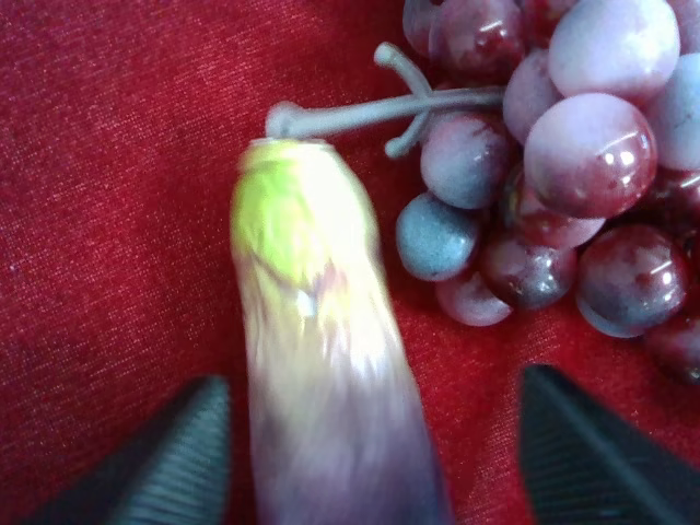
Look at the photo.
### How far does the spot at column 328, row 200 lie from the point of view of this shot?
12.5 centimetres

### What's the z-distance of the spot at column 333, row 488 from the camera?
11.5 centimetres

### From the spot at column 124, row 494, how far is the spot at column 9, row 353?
8.0 centimetres

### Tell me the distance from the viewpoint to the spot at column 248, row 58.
15.2 centimetres

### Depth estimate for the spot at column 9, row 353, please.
14.4 centimetres

